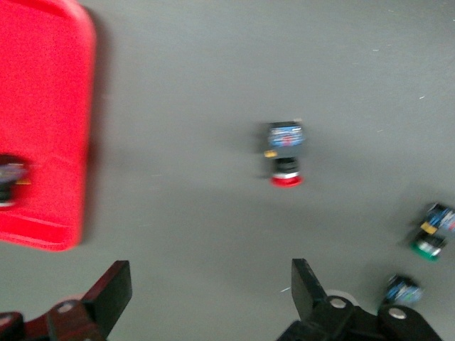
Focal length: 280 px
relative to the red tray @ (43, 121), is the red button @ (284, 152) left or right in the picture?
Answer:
right
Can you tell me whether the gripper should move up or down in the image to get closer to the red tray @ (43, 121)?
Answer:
up
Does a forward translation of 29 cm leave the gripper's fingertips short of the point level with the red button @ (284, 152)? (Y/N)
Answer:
N
